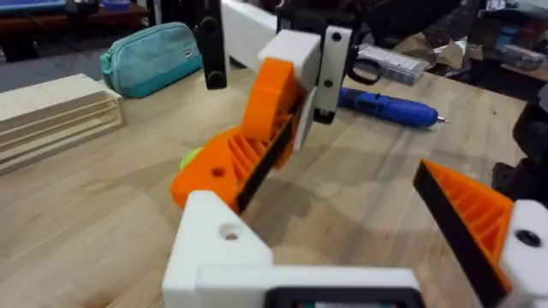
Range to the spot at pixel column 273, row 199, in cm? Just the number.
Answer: 40.3
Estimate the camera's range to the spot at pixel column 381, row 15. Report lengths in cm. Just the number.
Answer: 30.4
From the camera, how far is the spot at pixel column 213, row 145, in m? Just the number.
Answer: 0.185
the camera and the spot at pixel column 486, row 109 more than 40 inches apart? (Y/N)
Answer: N
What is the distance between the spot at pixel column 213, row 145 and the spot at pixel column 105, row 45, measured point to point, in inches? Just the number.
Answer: 62.6
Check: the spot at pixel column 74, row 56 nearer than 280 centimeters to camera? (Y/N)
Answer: Y
